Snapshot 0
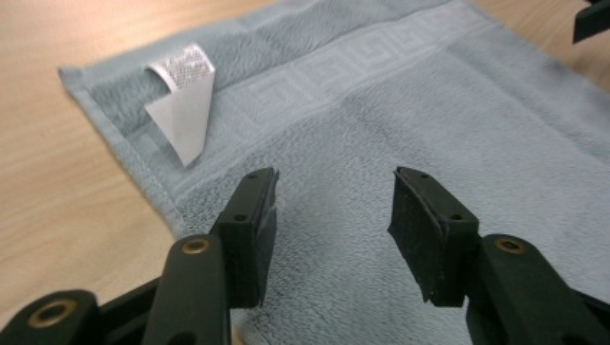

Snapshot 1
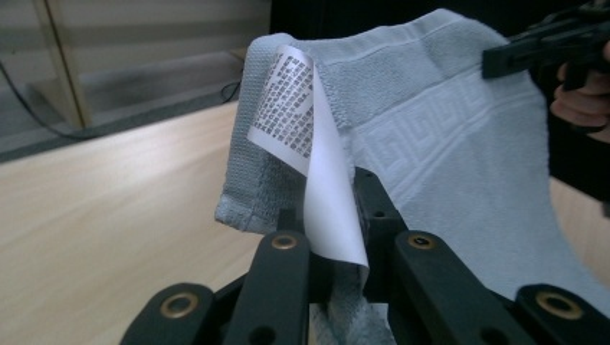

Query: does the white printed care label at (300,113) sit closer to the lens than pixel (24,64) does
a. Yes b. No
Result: a
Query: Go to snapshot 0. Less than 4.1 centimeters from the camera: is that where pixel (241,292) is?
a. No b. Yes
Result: a
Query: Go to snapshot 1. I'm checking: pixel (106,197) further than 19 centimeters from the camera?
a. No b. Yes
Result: b
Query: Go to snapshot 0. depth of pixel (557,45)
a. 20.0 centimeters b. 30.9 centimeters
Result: b
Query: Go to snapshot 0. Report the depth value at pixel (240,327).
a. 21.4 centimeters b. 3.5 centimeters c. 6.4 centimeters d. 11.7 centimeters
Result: d
